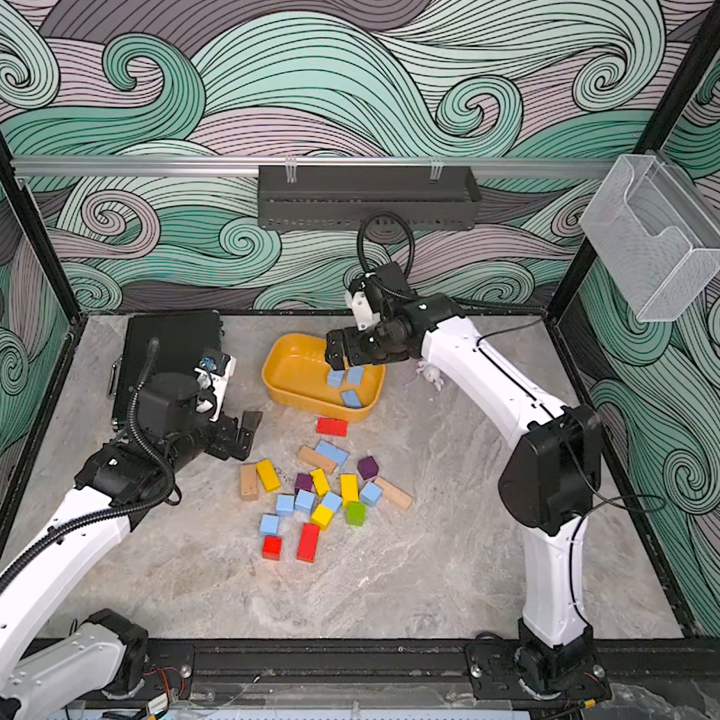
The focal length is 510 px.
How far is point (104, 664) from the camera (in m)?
0.606
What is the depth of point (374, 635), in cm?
78.6
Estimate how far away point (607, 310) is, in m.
1.077
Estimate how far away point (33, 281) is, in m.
1.103
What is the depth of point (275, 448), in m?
0.999
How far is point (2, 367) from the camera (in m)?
0.987
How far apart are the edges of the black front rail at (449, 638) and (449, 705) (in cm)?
8.6
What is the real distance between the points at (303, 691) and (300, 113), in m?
0.937
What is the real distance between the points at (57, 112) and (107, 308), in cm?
48.3
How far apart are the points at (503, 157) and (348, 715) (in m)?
0.987
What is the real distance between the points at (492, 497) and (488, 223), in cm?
56.3
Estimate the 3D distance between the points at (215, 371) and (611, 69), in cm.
83.5
